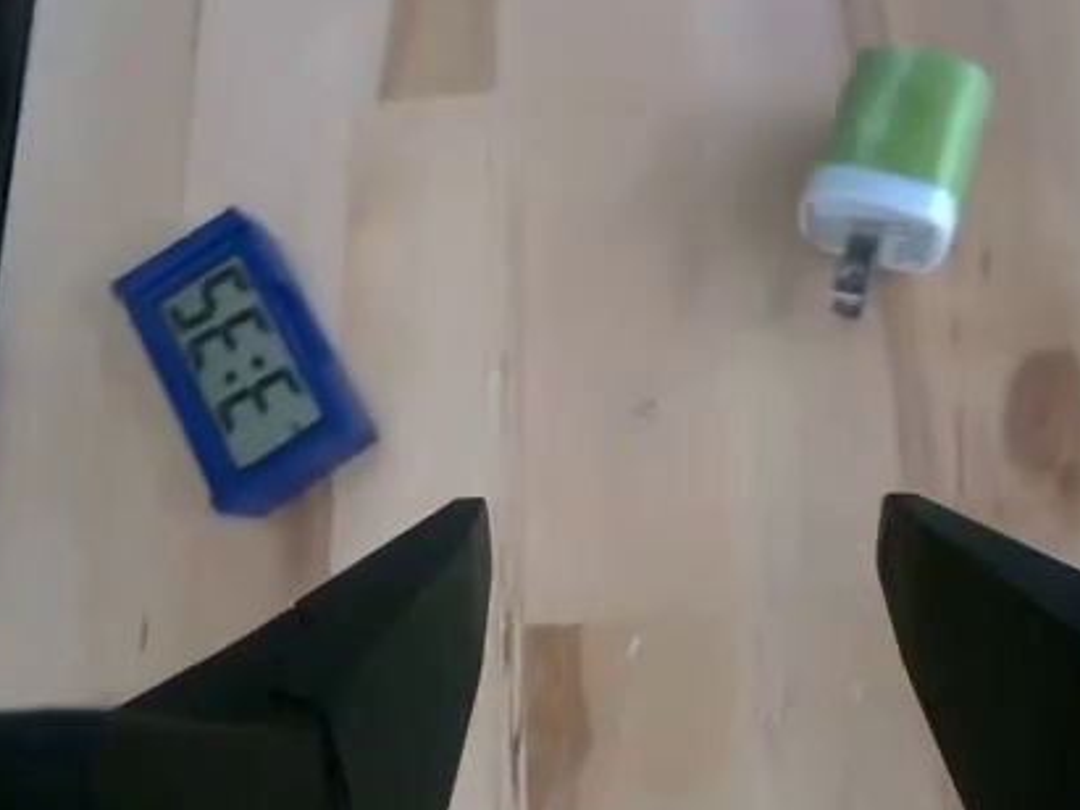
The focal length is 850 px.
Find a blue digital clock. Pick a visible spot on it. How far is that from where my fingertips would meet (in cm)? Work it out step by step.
Where the fingertips would meet: at (704, 526), depth: about 10.9 cm
Blue digital clock: at (269, 408), depth: about 18.6 cm
Ahead = object depth - fingertip depth = 18.6 - 10.9 = 7.7 cm
Right of the fingertips: about -8.8 cm
Down from the fingertips: about -1.2 cm
Total distance = sqrt(ahead^2 + right^2 + down^2) = sqrt(7.7^2 + (-8.8)^2 + (-1.2)^2) = 11.8 cm
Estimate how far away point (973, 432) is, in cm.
17.7
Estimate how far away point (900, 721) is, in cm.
16.7
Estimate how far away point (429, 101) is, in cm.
21.2
